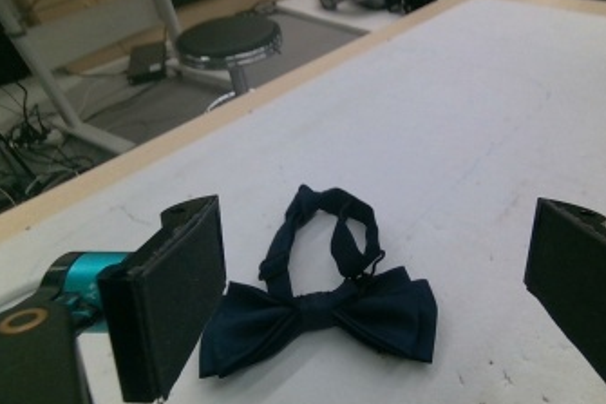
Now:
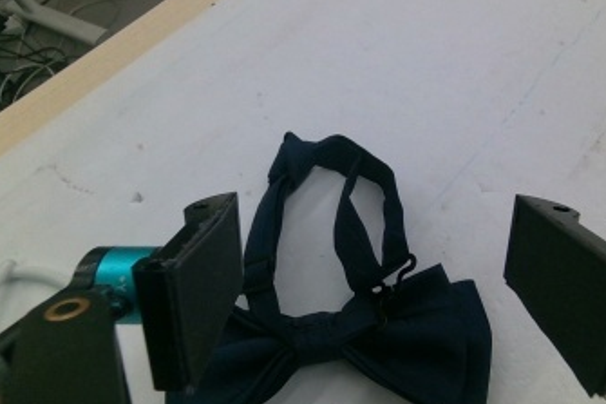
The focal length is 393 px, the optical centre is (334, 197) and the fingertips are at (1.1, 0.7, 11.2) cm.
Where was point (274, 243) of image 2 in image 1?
[288, 247]
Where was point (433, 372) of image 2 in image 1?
[395, 328]
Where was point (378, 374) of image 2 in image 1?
[358, 326]
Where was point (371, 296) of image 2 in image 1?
[355, 280]
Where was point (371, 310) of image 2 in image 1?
[355, 288]
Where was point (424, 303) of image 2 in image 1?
[392, 288]
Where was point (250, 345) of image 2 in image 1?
[268, 311]
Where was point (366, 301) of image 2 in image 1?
[352, 283]
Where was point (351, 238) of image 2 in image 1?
[344, 243]
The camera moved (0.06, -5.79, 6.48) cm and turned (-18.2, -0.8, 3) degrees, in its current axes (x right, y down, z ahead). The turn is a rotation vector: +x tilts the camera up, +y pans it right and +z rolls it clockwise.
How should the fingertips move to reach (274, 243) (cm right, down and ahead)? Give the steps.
Same point in image 1: (288, 247)
Lens distortion: small
Without the rotation = (288, 247) rotated by (18.2, 0.8, -3) degrees = (293, 123)
Shift in y = 123 − 243 = -120 px
Pixels from centre = 123 − 197 = -74 px
Depth = (focal length × move down − pixels from centre × move ahead) ÷ shift = (393 × (-5.79) − (-74) × 6.48) ÷ (-120) = (-2275.47 − (-479.52)) ÷ (-120) = -1795.95 ÷ (-120) = 15.0 cm
Right of the camera = (x − centre x) × depth ÷ focal length = (274 − 334) × 15.0 ÷ 393 = -2.3 cm
Down from the camera = (y − centre y) × depth ÷ focal length = (243 − 197) × 15.0 ÷ 393 = 1.8 cm
From the fingertips = (right, down, depth) − fingertips = (-2.3, 1.8, 15.0) − (1.1, 0.7, 11.2) = (-3.4, 1.1, 3.8) cm
Would the fingertips close on that exact spot? no
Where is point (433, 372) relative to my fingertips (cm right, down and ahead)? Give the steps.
Same point in image 1: (395, 328)
Lens distortion: small
Without the rotation = (395, 328) rotated by (18.2, 0.8, -3) degrees = (401, 196)
Shift in y = 196 − 372 = -176 px
Pixels from centre = 196 − 197 = -1 px
Depth = (focal length × move down − pixels from centre × move ahead) ÷ shift = (393 × (-5.79) − (-1) × 6.48) ÷ (-176) = (-2275.47 − (-6.48)) ÷ (-176) = -2268.99 ÷ (-176) = 12.9 cm
Right of the camera = (x − centre x) × depth ÷ focal length = (433 − 334) × 12.9 ÷ 393 = 3.2 cm
Down from the camera = (y − centre y) × depth ÷ focal length = (372 − 197) × 12.9 ÷ 393 = 5.7 cm
From the fingertips = (right, down, depth) − fingertips = (3.2, 5.7, 12.9) − (1.1, 0.7, 11.2) = (2.1, 5.0, 1.7) cm
Would the fingertips close on that exact spot? no
